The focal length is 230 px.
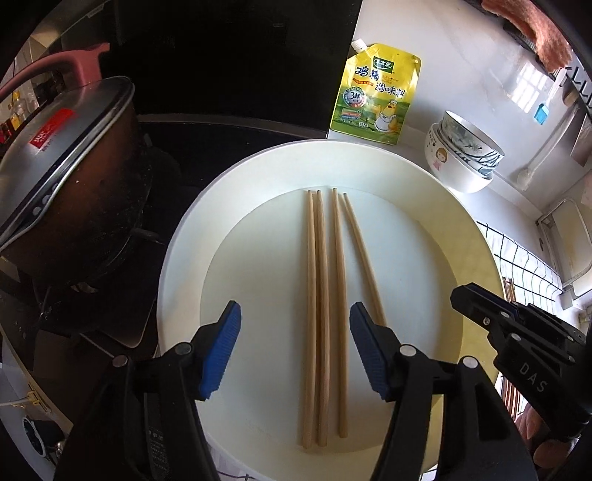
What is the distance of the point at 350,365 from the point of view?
0.529 ft

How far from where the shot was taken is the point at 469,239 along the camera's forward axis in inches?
7.40

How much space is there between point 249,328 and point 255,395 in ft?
0.175

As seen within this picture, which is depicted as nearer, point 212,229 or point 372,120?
point 212,229

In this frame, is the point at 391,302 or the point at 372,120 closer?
the point at 391,302

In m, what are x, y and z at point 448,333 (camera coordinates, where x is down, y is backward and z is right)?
(0.087, -0.181, 0.155)

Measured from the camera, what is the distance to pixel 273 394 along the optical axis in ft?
0.471

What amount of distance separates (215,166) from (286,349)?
0.235m

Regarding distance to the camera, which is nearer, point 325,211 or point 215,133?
point 325,211

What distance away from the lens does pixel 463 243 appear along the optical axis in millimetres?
196

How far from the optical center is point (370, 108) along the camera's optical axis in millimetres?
302

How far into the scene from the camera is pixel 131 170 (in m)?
0.131

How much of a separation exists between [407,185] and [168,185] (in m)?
0.244

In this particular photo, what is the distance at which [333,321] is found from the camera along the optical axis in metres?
0.174

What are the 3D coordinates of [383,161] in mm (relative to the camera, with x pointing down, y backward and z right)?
(-88, -208, 90)

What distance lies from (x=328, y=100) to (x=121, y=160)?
271mm

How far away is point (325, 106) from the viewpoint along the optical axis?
278mm
